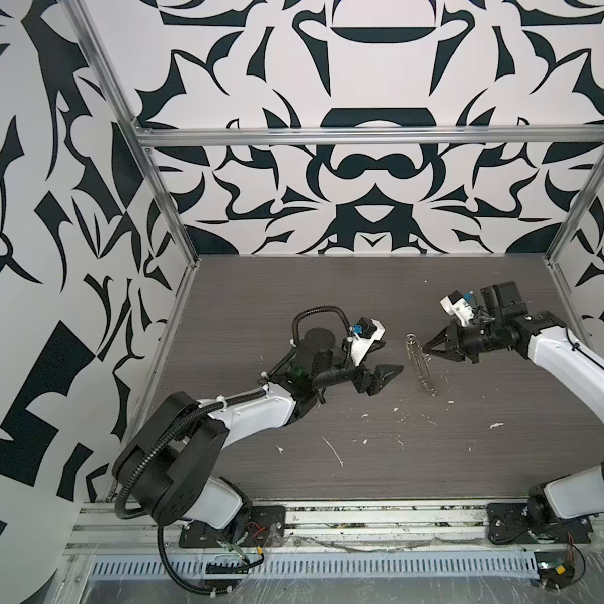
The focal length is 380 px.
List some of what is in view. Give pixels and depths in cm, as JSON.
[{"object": "white slotted cable duct", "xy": [471, 562], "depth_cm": 72.2}]
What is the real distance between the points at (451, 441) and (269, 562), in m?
0.441
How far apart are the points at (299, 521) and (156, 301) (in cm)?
65.1
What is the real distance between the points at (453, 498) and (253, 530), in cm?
40.5
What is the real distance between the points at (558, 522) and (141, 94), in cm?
121.4
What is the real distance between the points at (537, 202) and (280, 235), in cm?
79.2
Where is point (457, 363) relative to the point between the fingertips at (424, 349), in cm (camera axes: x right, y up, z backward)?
6.3, -2.5, 3.7
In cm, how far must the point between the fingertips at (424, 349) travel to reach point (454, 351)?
10.3
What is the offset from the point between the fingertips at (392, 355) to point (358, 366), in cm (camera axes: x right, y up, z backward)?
-7.2, -0.9, 7.4
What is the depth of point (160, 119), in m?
0.927
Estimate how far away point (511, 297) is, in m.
0.689
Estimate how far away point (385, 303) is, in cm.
111.5
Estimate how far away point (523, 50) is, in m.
0.817
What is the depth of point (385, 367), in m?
0.749
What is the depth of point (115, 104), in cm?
86.0
